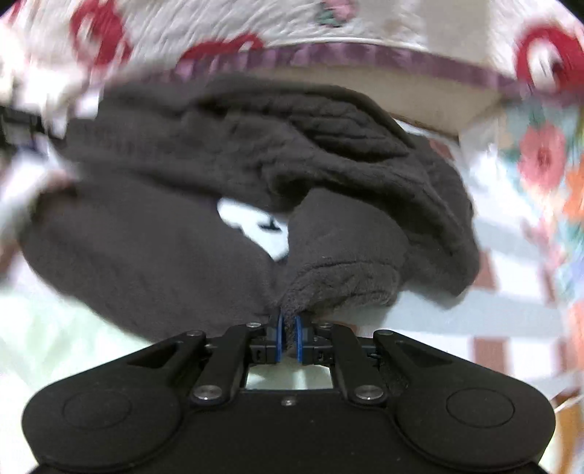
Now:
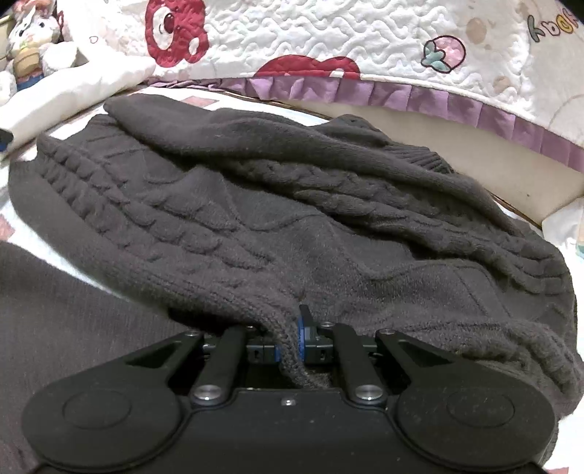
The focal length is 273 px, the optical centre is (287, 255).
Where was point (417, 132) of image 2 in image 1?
[323, 81]
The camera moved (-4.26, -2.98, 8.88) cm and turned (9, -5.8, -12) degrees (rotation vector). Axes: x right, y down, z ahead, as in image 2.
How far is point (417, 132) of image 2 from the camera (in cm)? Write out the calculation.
In image 1: (323, 81)
Lens distortion: too large to triangulate
Depth by eye ~ 38.7 cm
